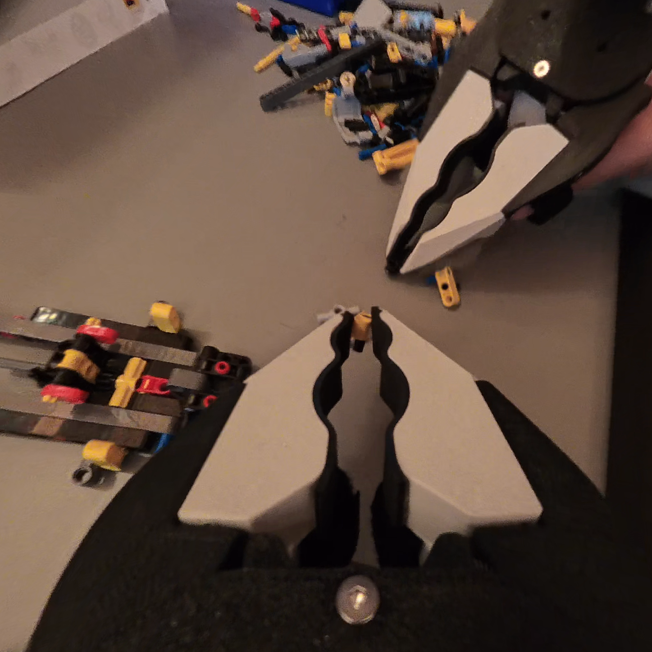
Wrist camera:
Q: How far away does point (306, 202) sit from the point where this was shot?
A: It's about 25.7 cm away.
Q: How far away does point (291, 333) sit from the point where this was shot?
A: It's about 20.4 cm away.
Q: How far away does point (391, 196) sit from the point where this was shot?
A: It's about 26.6 cm away.
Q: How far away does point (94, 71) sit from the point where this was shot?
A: It's about 31.3 cm away.
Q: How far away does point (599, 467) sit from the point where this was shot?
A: It's about 17.1 cm away.
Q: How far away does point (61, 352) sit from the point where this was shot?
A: It's about 17.1 cm away.
